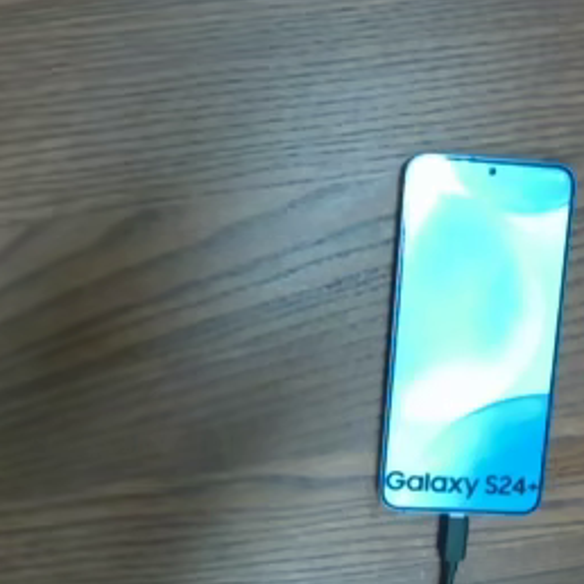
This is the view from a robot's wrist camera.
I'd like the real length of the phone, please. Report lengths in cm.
15.7 centimetres
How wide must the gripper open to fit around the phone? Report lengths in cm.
7.4 centimetres
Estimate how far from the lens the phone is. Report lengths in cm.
32.6 centimetres
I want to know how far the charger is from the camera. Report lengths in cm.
34.0 centimetres
